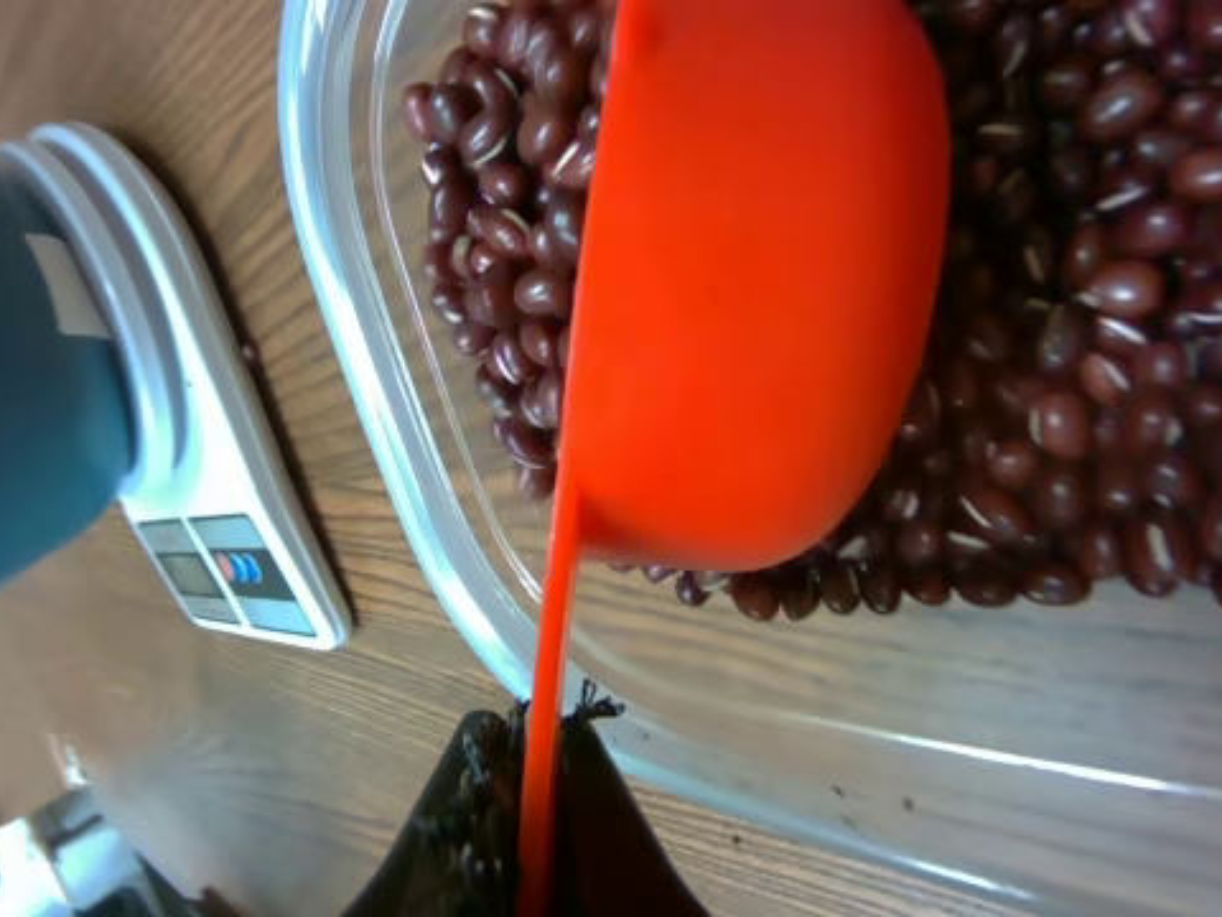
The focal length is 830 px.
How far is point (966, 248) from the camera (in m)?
0.099
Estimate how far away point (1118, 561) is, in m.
0.091
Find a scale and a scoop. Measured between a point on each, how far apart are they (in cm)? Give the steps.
Scale: at (207, 492), depth ≈ 31.8 cm
Scoop: at (772, 161), depth ≈ 7.9 cm
Gap across the image ≈ 15.9 cm
Depth gap = 31.8 - 7.9 = 23.9 cm
Distance = sqrt(gap across the image^2 + depth gap^2) = sqrt(15.9^2 + 23.9^2) = 28.7 cm
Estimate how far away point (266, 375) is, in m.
0.301
